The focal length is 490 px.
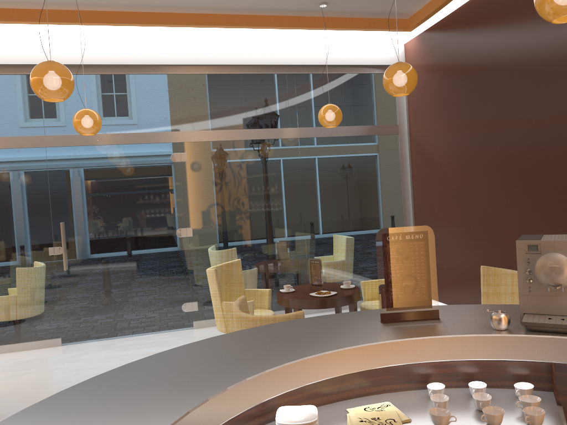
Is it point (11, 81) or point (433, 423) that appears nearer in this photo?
point (433, 423)

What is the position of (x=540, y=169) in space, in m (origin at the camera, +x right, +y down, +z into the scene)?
(2.45, -0.41, 4.67)

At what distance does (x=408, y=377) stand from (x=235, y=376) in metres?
0.85

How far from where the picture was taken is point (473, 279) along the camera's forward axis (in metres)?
5.97

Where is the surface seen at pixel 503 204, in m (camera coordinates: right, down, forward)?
(2.37, -0.09, 5.30)

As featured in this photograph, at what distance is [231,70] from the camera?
6.65 metres

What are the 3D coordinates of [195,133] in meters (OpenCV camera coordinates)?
(-1.17, -1.06, 6.54)

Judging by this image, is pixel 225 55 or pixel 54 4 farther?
pixel 225 55

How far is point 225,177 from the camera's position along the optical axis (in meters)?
6.66

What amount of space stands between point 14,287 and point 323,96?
4.75m

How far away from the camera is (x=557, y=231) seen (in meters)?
4.49

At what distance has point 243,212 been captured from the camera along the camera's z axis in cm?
672

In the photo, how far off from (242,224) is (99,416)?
17.6 feet

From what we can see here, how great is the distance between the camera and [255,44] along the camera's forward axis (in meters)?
6.65

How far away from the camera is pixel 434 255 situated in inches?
84.8

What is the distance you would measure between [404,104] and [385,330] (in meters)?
5.77

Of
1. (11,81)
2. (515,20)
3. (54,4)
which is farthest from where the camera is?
(11,81)

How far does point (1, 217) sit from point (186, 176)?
7.48ft

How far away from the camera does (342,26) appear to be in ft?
21.3

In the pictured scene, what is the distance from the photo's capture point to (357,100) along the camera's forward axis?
7.11 metres

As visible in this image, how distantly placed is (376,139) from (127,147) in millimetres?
3485

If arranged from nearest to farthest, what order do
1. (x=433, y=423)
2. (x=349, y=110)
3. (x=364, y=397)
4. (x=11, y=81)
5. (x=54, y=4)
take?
(x=433, y=423) → (x=364, y=397) → (x=54, y=4) → (x=11, y=81) → (x=349, y=110)
